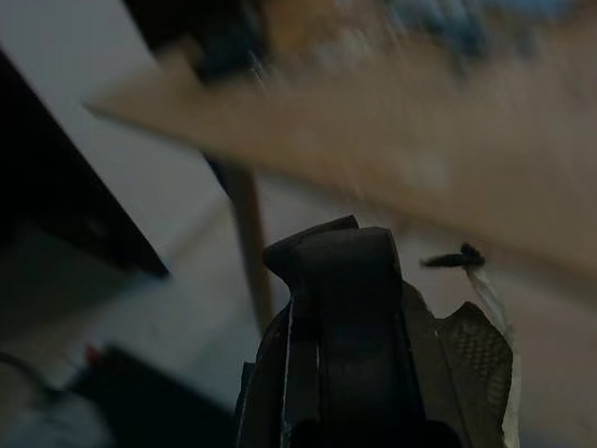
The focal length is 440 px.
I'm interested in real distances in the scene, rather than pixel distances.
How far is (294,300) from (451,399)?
0.037 meters

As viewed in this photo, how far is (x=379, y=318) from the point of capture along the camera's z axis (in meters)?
0.082

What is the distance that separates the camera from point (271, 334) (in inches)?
3.63

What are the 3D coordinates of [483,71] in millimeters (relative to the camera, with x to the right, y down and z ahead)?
(148, -122, 349)

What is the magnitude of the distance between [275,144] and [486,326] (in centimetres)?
26.6

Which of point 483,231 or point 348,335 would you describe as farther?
point 483,231

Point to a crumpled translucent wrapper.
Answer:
[513, 406]

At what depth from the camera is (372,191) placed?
0.847ft

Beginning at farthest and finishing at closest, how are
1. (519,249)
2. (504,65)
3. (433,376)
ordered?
(504,65), (519,249), (433,376)

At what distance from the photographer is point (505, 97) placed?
30.9cm

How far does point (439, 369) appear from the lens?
7.2 centimetres

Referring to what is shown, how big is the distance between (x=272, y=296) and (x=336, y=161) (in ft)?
1.708

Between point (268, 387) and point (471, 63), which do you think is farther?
point (471, 63)

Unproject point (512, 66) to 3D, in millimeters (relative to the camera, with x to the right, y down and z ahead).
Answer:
(168, -124, 342)

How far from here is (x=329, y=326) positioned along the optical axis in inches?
3.21

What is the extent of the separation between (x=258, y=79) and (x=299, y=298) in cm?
42.0

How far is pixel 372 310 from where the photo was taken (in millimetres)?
83

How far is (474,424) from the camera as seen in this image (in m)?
0.064
